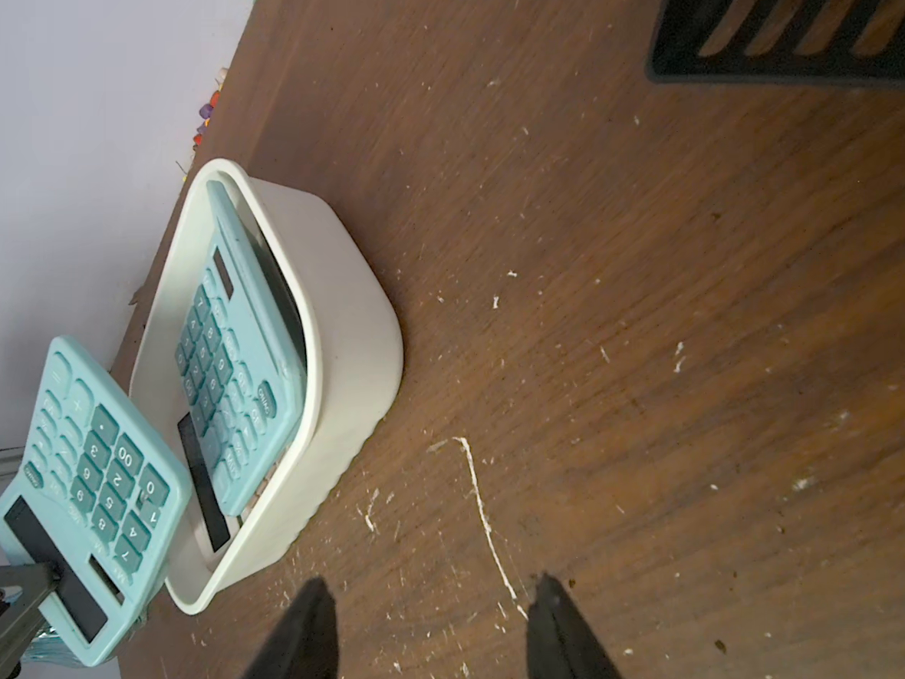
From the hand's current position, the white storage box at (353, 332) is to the left.
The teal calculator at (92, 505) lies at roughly 0.272 metres from the camera.
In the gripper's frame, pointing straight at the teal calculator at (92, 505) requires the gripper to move down.
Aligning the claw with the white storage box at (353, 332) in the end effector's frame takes 0.034 metres to the left and 0.022 metres down.
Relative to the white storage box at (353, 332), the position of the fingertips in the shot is lower.
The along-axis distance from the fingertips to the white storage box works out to 0.143 metres.
